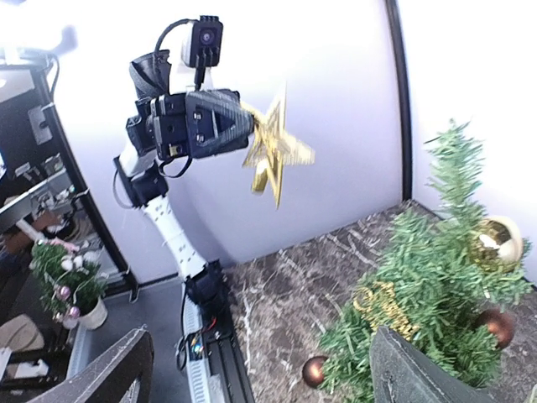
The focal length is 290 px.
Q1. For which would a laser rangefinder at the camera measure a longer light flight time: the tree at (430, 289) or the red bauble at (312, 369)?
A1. the red bauble

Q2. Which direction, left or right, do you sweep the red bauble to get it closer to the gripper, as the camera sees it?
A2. left

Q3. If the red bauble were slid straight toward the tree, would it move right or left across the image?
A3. right

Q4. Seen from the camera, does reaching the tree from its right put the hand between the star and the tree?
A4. no

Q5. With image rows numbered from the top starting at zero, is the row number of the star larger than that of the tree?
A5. no

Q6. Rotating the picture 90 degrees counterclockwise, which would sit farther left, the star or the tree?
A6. the star

